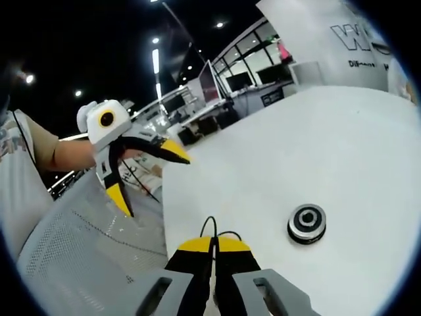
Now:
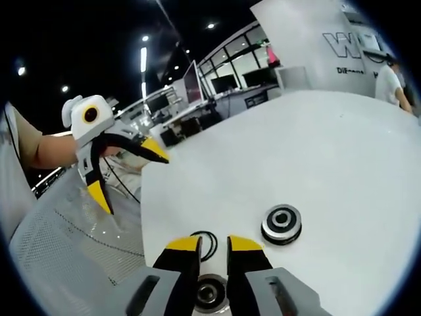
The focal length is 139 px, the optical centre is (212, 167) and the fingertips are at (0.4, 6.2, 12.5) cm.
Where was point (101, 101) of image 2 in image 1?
[117, 106]
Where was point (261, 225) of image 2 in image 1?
[288, 224]
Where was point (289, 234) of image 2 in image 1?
[314, 233]
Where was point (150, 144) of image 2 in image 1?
[169, 145]
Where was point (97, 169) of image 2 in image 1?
[115, 172]
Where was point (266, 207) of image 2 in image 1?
[292, 206]
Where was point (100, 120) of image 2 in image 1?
[117, 124]
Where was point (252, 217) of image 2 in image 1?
[277, 216]
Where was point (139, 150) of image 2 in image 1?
[159, 152]
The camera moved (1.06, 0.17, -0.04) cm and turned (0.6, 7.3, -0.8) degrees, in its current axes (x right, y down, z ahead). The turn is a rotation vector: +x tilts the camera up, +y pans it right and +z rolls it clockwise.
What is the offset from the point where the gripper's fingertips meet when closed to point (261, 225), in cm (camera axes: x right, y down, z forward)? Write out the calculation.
Same point in image 1: (288, 224)
Lens distortion: too large to triangulate
Depth by eye ≈ 13.2 cm
Right of the camera ≈ 5.2 cm
Down from the camera ≈ 6.2 cm
Offset = (right, down, depth) − fingertips = (5.2, 6.2, 13.2) − (0.4, 6.2, 12.5) = (4.8, 0.0, 0.7) cm
Between the fingers? maybe
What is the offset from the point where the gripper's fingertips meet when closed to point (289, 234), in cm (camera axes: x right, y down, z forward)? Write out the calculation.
Same point in image 1: (314, 233)
Lens distortion: too large to triangulate
Depth by eye ≈ 10.4 cm
Right of the camera ≈ 7.1 cm
Down from the camera ≈ 6.2 cm
Offset = (right, down, depth) − fingertips = (7.1, 6.2, 10.4) − (0.4, 6.2, 12.5) = (6.7, 0.0, -2.1) cm
Between the fingers? no
